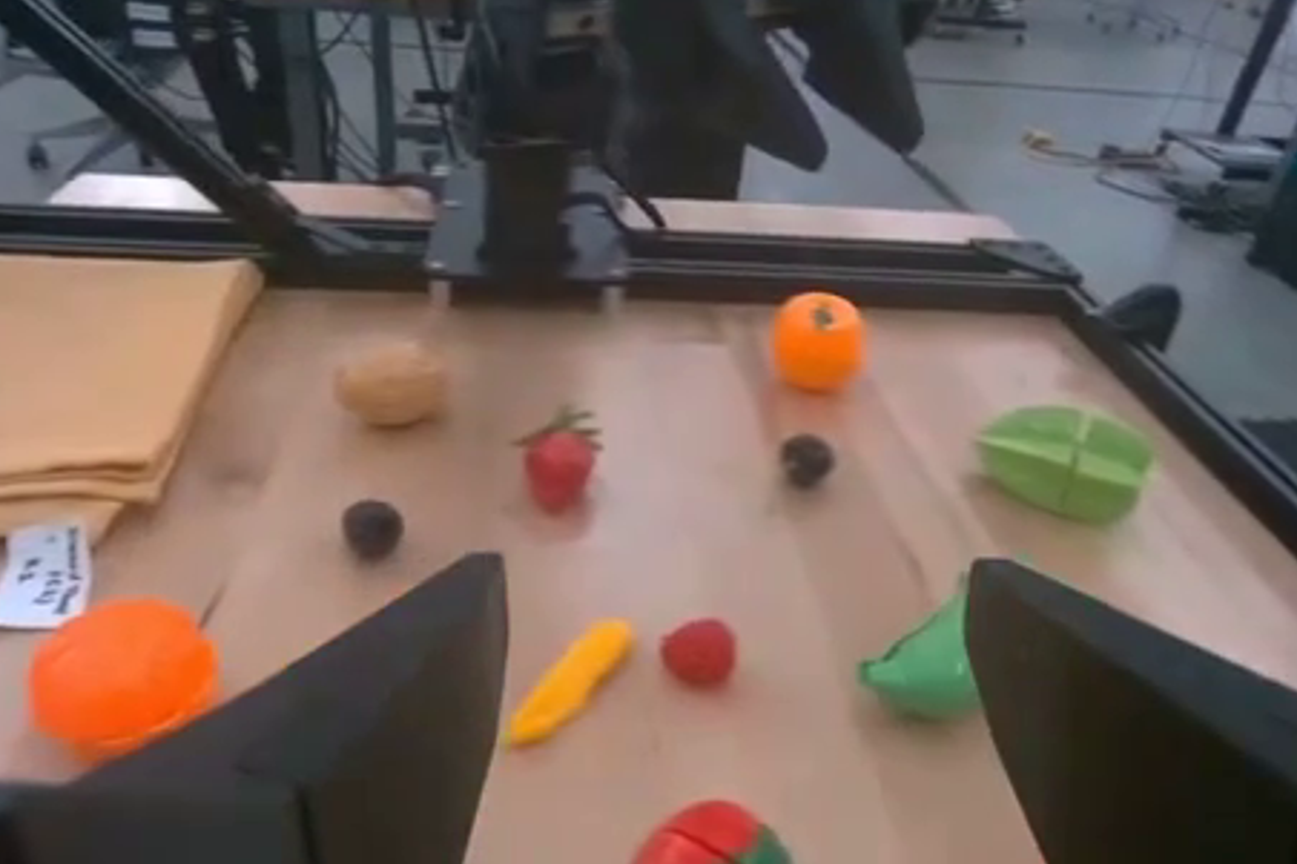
Q: Let's figure out how wide the strawberry at <563, 449> is. I need it in cm.
A: 3.5
